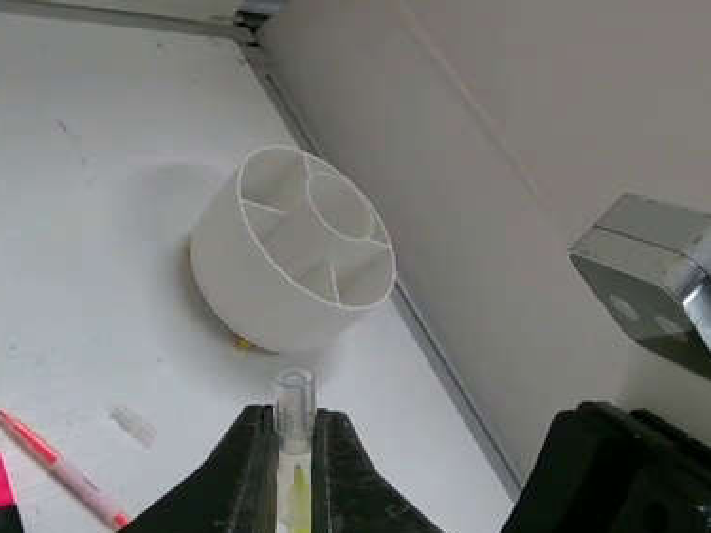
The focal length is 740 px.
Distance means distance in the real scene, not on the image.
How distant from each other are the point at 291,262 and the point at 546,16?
1.176ft

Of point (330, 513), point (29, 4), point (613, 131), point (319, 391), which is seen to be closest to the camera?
point (330, 513)

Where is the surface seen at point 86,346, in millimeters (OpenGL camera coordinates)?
(-180, -53, -488)

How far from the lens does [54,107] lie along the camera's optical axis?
1.945 ft

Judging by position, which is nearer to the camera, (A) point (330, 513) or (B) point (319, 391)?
(A) point (330, 513)

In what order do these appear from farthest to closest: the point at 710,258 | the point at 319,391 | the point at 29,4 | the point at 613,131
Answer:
the point at 613,131, the point at 29,4, the point at 319,391, the point at 710,258

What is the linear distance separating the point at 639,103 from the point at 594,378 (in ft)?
0.832

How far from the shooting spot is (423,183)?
807mm

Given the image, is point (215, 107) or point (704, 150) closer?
point (704, 150)

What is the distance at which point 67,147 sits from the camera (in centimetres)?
57.7

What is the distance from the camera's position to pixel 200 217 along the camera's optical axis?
584 mm

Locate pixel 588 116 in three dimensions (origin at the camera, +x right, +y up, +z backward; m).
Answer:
(0.214, 0.136, -0.705)

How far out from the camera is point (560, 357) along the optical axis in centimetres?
73.3

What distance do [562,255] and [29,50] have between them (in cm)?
50.6

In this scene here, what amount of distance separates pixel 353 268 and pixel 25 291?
0.781ft

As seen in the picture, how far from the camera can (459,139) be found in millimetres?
781

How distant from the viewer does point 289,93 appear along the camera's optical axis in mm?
882

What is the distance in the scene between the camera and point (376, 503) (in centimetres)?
9.1

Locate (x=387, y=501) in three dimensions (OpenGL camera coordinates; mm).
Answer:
(4, -30, -92)

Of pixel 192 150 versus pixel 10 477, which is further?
pixel 192 150

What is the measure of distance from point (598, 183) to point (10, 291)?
512mm

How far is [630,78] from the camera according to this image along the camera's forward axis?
2.229 feet

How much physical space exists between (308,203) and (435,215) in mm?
289
